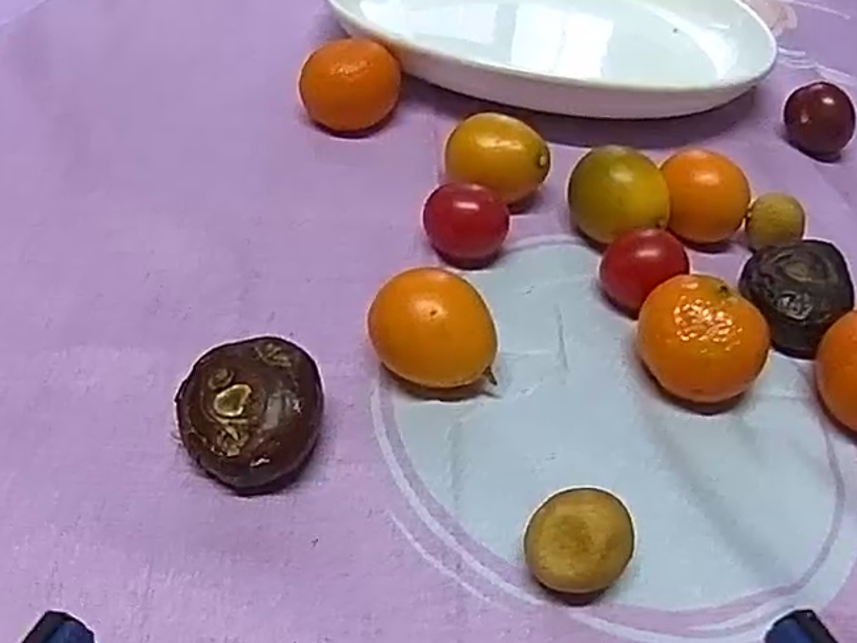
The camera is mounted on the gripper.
* **the fruit at column 702, row 337 measured width:** 0.04 metres
* **far object the fruit at column 702, row 337 vs the white plate at column 552, row 24:** The white plate
